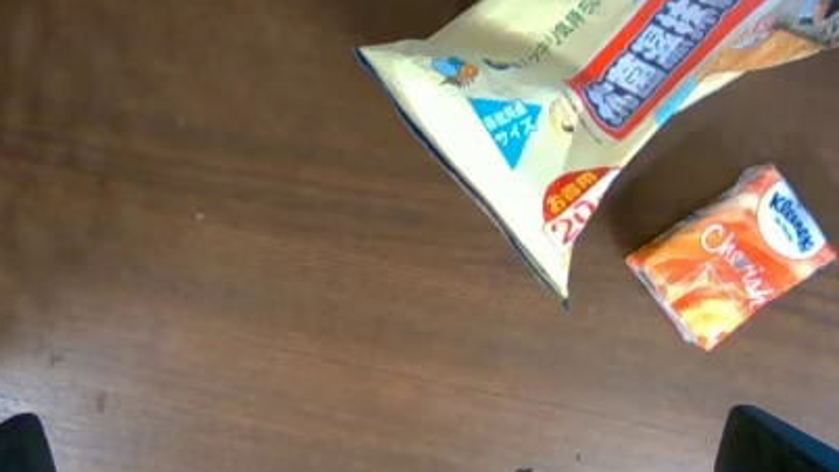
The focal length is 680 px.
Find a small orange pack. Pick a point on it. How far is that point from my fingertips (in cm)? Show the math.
Where the fingertips would meet: at (383, 449), depth ~ 9.5 cm
Small orange pack: at (748, 247), depth ~ 29.7 cm
Forward = object depth - fingertip depth = 29.7 - 9.5 = 20.2 cm
Right of the fingertips ~ 15.9 cm
Down from the fingertips ~ -1.7 cm
Distance = sqrt(forward**2 + right**2 + down**2) = sqrt(20.2**2 + 15.9**2 + (-1.7)**2) = 25.8 cm
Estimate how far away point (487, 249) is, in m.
0.333
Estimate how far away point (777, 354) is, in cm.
33.3
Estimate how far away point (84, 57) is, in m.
0.332
